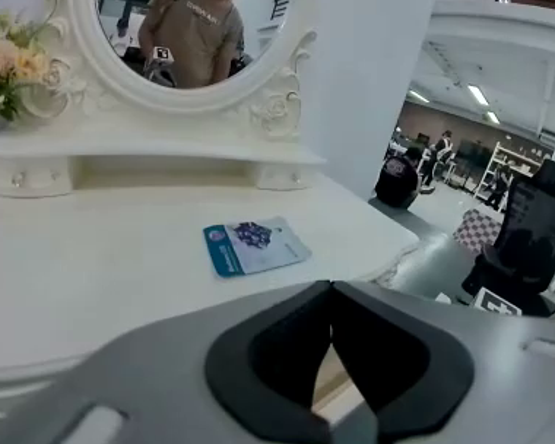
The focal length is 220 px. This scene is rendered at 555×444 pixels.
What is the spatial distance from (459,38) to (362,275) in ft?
11.319

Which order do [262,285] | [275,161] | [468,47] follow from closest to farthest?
1. [262,285]
2. [275,161]
3. [468,47]

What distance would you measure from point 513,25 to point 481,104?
2373mm

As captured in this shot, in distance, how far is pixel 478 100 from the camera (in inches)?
105.87

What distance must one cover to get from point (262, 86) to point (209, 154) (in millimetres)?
232

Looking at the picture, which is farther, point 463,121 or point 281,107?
point 463,121

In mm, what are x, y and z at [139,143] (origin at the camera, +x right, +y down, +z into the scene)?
(-269, -135, 387)

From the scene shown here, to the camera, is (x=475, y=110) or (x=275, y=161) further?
(x=475, y=110)

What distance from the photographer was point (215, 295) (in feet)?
0.922

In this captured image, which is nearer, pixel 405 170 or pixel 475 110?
pixel 405 170

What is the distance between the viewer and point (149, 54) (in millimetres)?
373

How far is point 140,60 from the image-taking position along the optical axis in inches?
14.63

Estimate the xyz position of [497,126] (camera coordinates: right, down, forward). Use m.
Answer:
(4.638, -1.861, 2.911)

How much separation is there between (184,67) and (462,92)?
4.846m

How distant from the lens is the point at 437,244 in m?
2.076

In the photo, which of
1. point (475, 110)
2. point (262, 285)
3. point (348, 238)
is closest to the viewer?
point (262, 285)

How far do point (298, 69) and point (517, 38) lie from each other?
2.925m

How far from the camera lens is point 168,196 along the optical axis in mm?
437

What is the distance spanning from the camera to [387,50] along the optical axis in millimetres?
601

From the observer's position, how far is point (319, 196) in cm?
58.8

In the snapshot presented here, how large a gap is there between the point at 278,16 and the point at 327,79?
0.239 meters

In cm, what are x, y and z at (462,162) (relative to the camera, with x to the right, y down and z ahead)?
(392.1, -112.7, 353.6)

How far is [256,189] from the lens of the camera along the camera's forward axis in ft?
1.786
